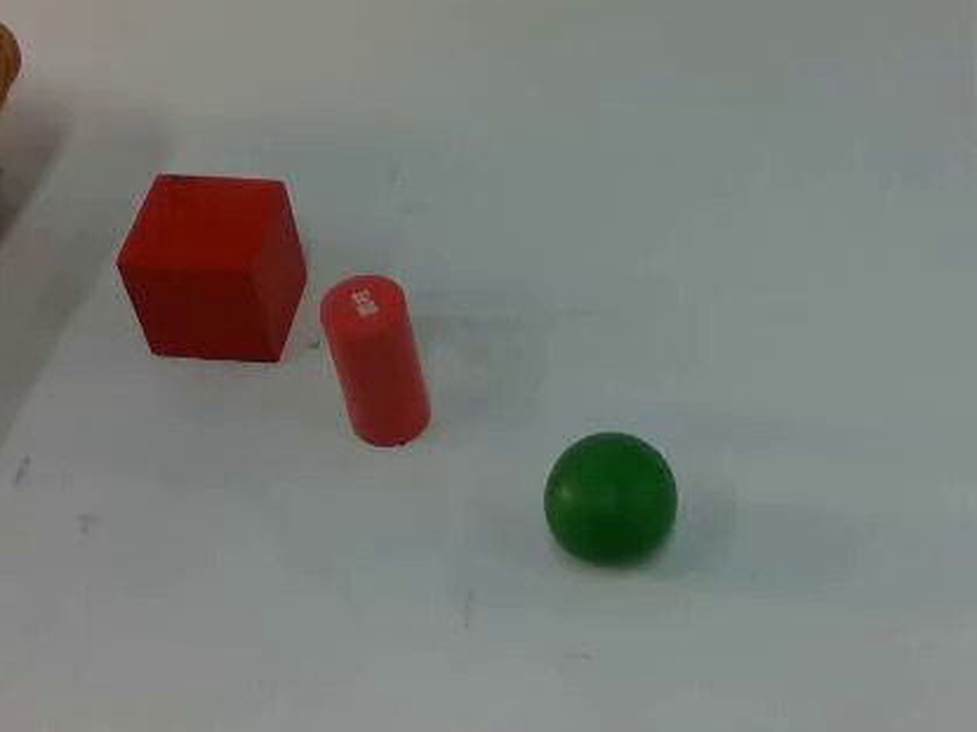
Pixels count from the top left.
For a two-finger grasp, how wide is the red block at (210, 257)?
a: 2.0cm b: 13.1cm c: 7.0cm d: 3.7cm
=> c
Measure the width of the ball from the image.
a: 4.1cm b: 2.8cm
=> a
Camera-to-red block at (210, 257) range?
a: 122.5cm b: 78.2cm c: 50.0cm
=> c
